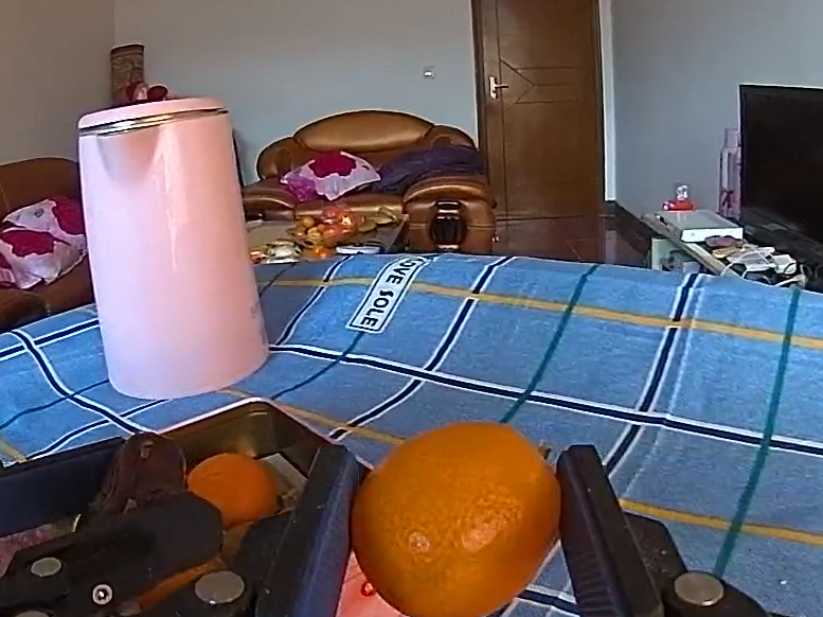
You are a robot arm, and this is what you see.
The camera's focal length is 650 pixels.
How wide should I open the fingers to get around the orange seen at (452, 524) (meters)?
0.037 m.

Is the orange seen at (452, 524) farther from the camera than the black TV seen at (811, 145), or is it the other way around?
The black TV.

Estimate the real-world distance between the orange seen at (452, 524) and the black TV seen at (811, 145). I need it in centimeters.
182.2 cm.

